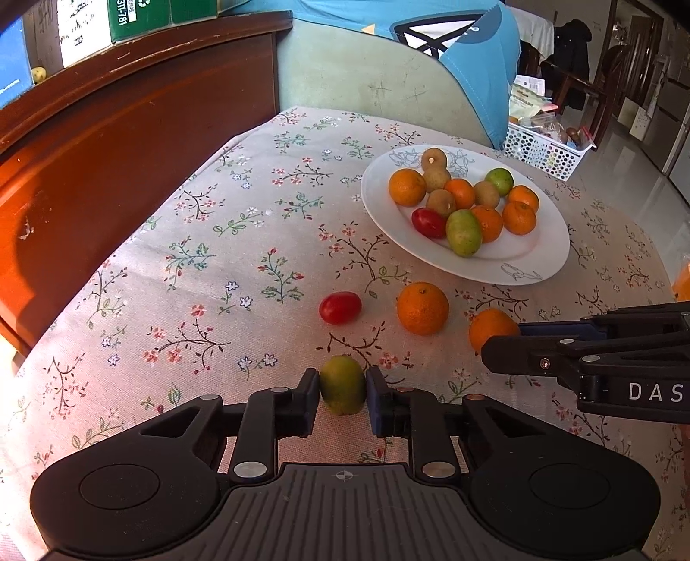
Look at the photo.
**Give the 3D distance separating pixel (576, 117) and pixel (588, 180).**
about 54.9 inches

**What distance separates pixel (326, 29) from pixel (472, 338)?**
about 16.3 inches

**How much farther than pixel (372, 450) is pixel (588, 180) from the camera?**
about 38.8 inches

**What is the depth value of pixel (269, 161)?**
about 12.5 inches

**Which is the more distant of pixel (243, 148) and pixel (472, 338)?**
pixel (243, 148)

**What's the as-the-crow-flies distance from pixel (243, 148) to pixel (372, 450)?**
about 13.3 inches

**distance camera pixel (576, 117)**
about 72.4 inches

